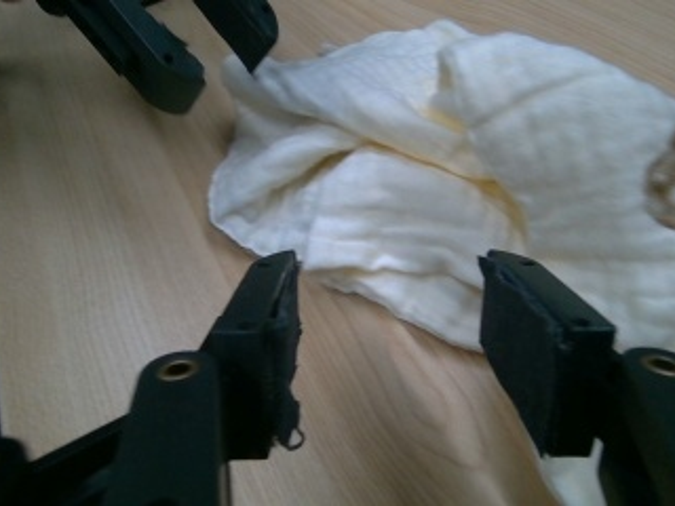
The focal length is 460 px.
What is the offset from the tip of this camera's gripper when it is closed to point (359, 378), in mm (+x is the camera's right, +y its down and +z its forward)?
(-6, 32, 27)

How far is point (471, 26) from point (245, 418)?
23.8cm

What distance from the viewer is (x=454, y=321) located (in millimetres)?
143

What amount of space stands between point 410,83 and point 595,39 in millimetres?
123

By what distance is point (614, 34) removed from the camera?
0.22m

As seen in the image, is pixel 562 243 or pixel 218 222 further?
pixel 218 222

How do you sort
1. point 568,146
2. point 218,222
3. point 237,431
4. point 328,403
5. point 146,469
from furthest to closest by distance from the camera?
point 218,222
point 328,403
point 568,146
point 237,431
point 146,469

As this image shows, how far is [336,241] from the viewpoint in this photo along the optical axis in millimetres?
154

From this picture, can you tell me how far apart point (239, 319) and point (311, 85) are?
0.12 metres

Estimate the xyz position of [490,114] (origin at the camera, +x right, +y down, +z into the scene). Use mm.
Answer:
(39, -36, 117)

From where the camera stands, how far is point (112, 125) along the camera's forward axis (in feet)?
0.74

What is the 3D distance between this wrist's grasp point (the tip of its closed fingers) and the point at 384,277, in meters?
0.04

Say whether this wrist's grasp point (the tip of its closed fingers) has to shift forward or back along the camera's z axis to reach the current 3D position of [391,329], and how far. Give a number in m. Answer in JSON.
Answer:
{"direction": "forward", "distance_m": 0.035}

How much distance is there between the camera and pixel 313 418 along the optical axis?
0.440ft

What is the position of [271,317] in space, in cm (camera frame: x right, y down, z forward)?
(-1.1, 1.0, 7.5)

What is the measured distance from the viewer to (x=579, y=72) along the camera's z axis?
0.349ft

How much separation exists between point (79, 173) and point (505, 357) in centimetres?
19.9

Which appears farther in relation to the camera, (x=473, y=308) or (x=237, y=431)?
(x=473, y=308)

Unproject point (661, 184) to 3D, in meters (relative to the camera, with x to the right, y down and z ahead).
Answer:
(0.075, -0.016, 0.103)

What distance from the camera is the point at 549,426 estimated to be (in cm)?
7.2

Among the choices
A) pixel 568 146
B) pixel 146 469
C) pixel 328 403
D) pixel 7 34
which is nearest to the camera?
pixel 146 469

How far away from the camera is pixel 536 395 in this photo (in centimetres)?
7.5

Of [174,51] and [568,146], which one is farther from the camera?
[174,51]

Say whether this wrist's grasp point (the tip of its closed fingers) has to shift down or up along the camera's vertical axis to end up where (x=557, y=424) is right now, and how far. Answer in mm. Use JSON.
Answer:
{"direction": "down", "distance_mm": 21}

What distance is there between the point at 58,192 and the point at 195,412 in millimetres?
183

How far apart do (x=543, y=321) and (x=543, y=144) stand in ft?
0.19

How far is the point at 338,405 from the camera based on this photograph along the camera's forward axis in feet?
0.44
